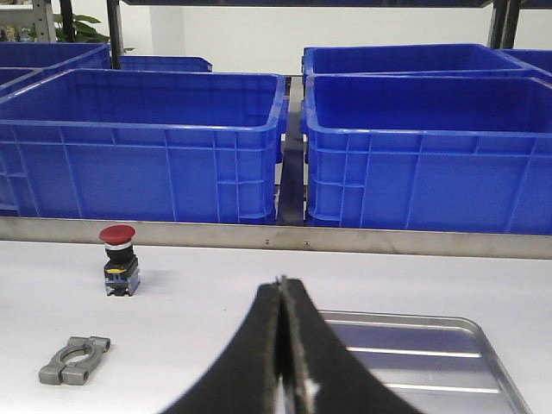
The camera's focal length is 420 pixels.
**Give me the depth of the spot at pixel column 260, row 331. (in cm)**
From where the picture was taken, the spot at pixel column 260, row 331 is about 8.6 cm away.

**the camera and the spot at pixel column 185, row 362 less than 20 cm apart? True or false?**
false

**Estimate the distance that separates the spot at pixel column 224, row 389 and the spot at pixel column 65, row 372. (in cm)**
From the spot at pixel column 224, row 389 to the spot at pixel column 65, row 372 it is 36.2 cm.

**camera to the spot at pixel column 189, row 270 distance pls
(in cm)**
The range from the camera to the spot at pixel column 189, row 270 is 55.1 cm.

**How far into the scene is the spot at pixel column 492, row 301, counting from the camera in cm?**
The z-distance from the camera to the spot at pixel column 492, row 301 is 49.4 cm.

**How far away does the spot at pixel column 65, row 372 sit from the point where this was shot in cm?**
Seen from the camera, the spot at pixel column 65, row 372 lies at a depth of 36.5 cm.

